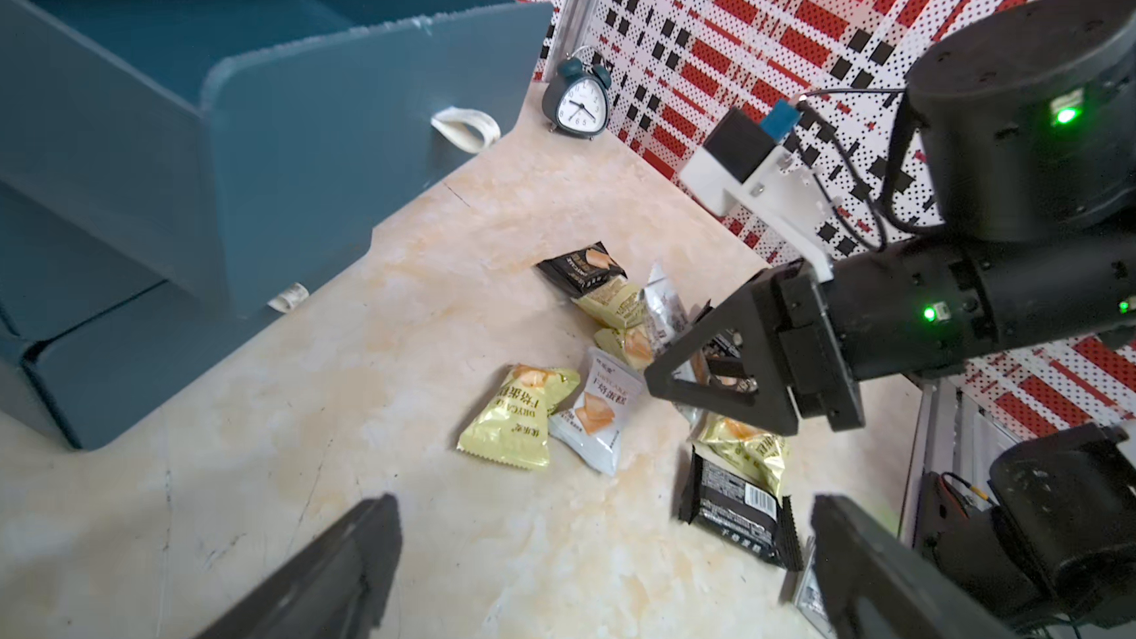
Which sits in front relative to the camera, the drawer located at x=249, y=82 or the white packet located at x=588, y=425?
The drawer is closest.
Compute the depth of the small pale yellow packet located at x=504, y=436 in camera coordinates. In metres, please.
The depth is 0.273 metres.
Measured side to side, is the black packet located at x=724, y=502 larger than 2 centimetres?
yes
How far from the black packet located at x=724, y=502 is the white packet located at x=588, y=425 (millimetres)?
Approximately 107 millimetres.
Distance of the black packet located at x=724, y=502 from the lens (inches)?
About 12.1 inches from the camera.
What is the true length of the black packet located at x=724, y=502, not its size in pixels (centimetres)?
About 8.6 centimetres, I think.
